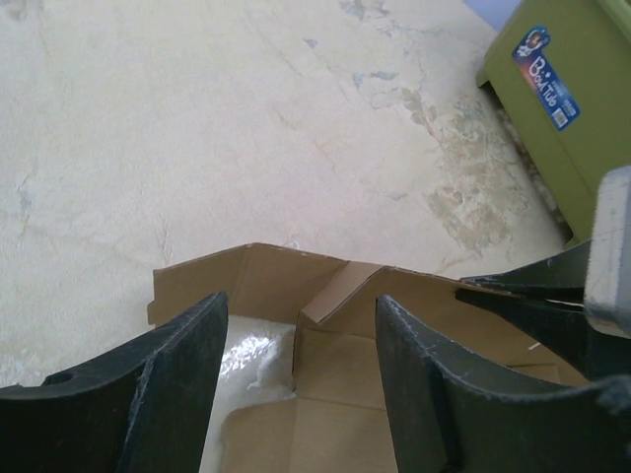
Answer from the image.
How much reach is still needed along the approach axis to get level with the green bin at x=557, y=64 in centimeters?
~30.9 cm

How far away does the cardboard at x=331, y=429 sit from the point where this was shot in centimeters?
~25.5 cm

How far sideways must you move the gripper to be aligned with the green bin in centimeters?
right 25.0 cm

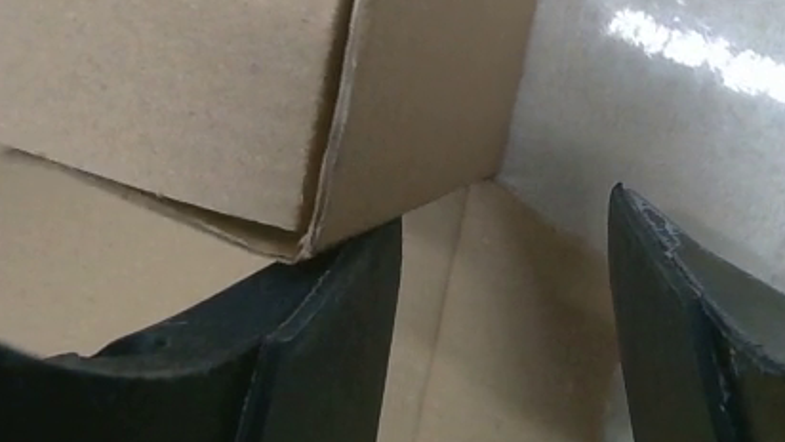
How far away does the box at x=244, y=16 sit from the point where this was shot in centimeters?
~9.4 cm

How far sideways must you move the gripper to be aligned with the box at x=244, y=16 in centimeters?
left 3.1 cm

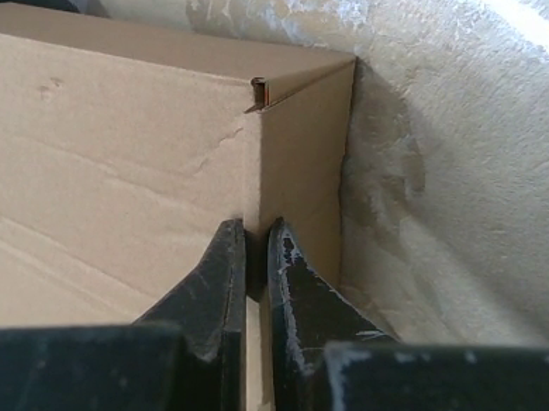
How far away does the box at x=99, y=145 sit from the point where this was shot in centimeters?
~16.8 cm

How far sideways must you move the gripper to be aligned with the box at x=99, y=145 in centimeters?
left 4.9 cm

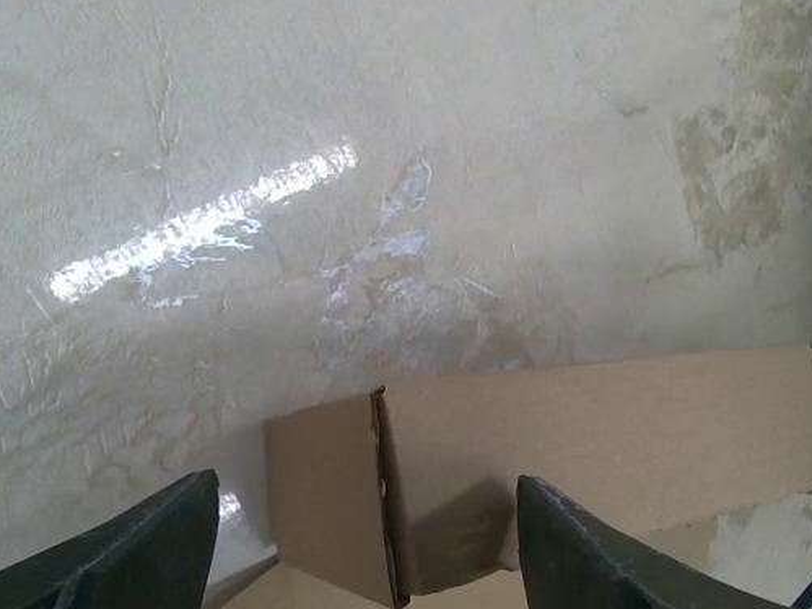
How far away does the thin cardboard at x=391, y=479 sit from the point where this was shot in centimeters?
~14.7 cm

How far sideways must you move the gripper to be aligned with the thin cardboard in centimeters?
right 0.6 cm

